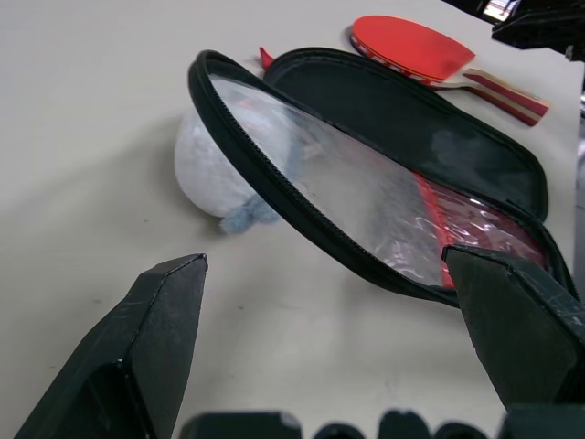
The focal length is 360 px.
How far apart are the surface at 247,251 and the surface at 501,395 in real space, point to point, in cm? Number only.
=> 13.7
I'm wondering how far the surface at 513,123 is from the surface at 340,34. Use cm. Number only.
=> 20.7
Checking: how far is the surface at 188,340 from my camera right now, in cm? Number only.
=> 8.4
